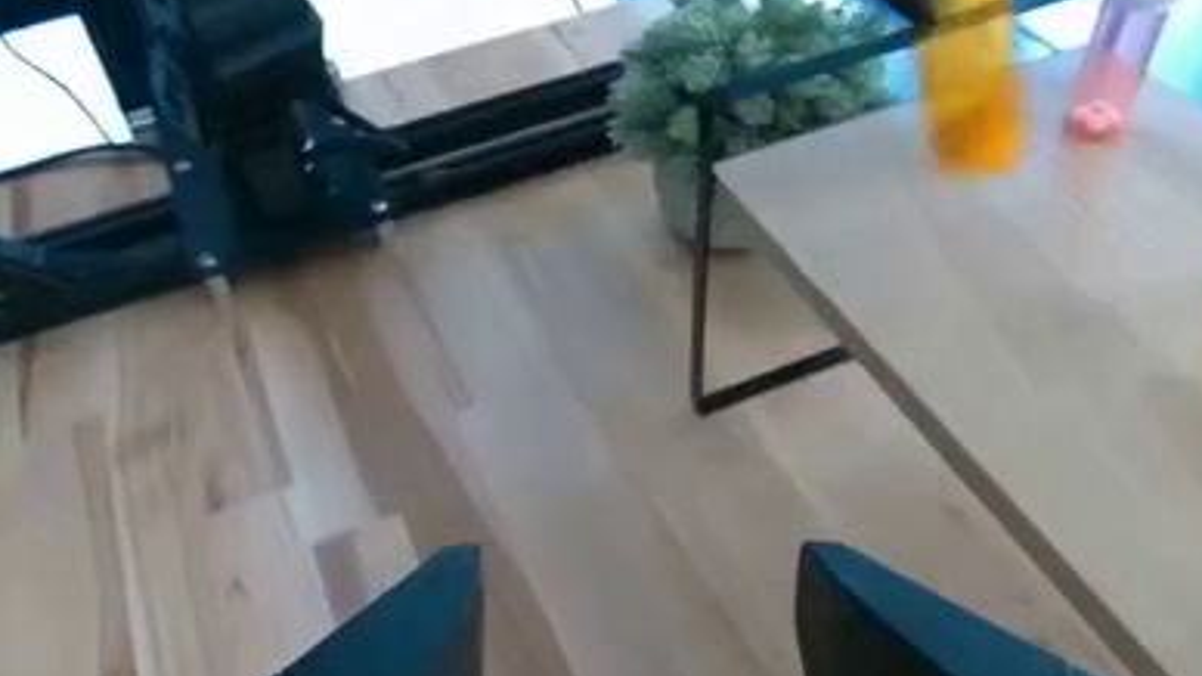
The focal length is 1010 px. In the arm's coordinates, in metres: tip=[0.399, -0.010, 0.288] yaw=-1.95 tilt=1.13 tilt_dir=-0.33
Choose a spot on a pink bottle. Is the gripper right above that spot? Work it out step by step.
Pink bottle: pixel (1113, 54)
Where the gripper would land: below the image
Offset right in the image ~ 0.190 m
Offset up in the image ~ 0.299 m
Image right, in the arm's axes = (cos(yaw), sin(yaw)) = (cos(-1.95), sin(-1.95)) = (-0.370, -0.929)
Image up, in the arm's axes = (-sin(yaw), cos(yaw)) = (0.929, -0.370)
Move = offset right * image right + offset up * image up = 0.190 * (-0.370, -0.929) + 0.299 * (0.929, -0.370) = (0.207, -0.287) m
New position = tip + move = (0.399, -0.010) + (0.207, -0.287) = (0.606, -0.297) m
Length of the move = sqrt(0.207**2 + (-0.287)**2) = 0.354 m
Lined up (within 0.02 m)? 0.354 >= 0.02, so no
